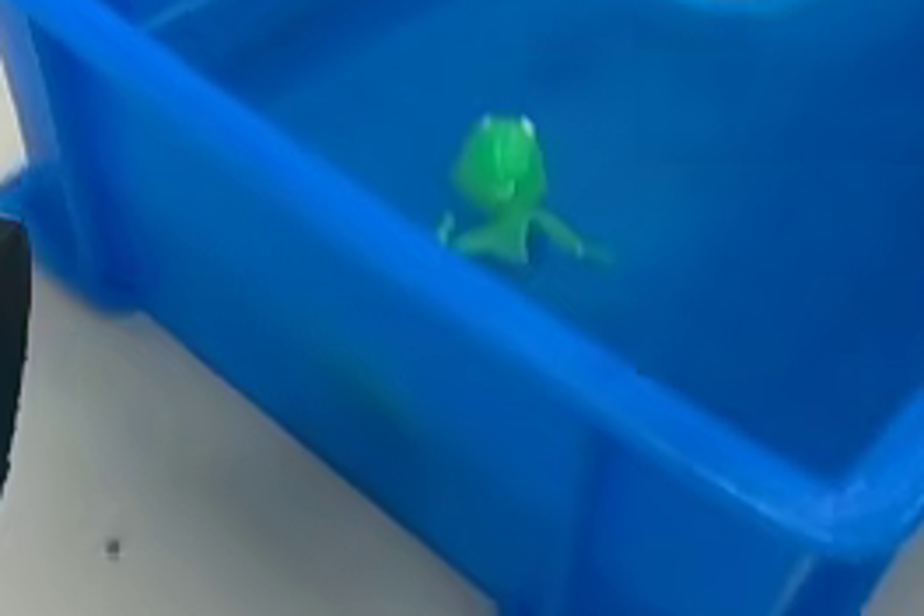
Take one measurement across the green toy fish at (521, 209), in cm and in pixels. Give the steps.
True span ≈ 2.8 cm
Opposite edges: (521, 117), (521, 264)
Apparent span = 264 - 117 = 147 px
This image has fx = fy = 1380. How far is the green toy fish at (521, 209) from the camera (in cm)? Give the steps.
Distance from the camera = focal length · true span / apparent span = 1380 · 2.8 / 147 = 26.3 cm
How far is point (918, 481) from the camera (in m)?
0.160
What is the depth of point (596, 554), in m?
0.196
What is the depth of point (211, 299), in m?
0.241
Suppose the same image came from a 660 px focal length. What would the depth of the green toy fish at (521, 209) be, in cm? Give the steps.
Distance from the camera = focal length · true span / apparent span = 660 · 2.8 / 147 = 12.6 cm
